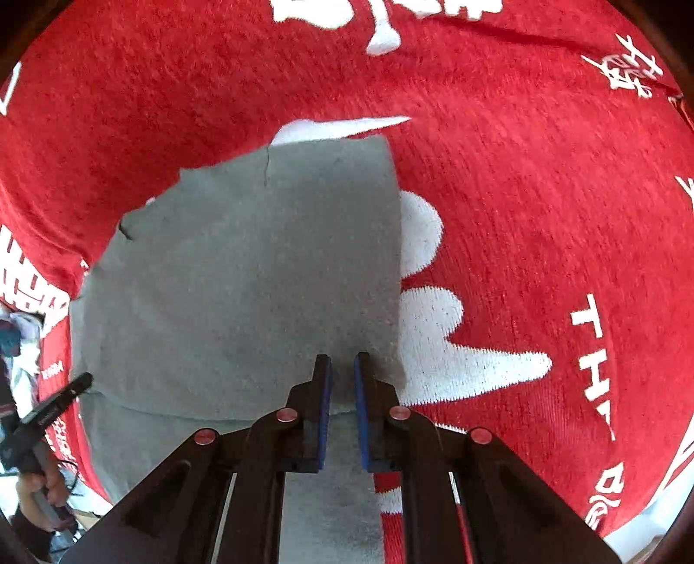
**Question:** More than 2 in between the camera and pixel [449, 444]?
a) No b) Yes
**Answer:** b

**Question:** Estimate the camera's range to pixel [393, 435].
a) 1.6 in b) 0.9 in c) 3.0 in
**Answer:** c

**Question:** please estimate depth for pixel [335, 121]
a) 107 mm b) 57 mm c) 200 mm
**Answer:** c

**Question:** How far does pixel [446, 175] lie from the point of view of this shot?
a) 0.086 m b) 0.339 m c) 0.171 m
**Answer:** c

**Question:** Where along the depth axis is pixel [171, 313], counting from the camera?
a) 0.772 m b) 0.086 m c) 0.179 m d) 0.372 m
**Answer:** c

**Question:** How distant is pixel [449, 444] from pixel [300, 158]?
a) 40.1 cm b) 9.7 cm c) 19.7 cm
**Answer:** c

